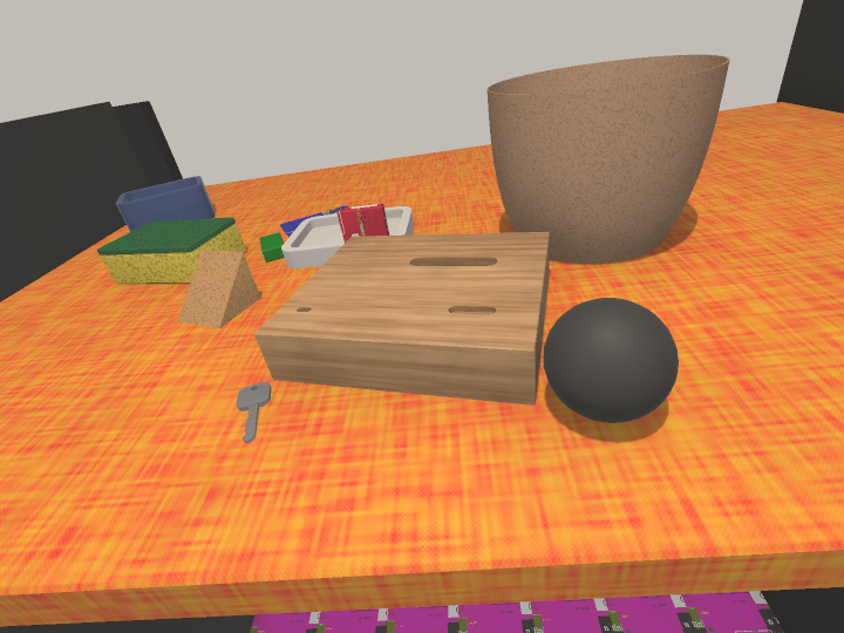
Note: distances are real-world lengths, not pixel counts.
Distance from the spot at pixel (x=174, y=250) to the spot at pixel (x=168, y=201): 8.3 inches
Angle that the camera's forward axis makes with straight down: 58 degrees
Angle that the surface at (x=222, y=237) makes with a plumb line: 2 degrees
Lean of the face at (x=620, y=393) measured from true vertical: 11 degrees
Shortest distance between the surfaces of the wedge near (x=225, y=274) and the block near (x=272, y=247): 2.3 inches
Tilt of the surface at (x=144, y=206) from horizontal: 90 degrees
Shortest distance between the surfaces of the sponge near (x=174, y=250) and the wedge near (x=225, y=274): 1.4 inches
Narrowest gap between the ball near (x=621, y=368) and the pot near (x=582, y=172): 4.4 inches
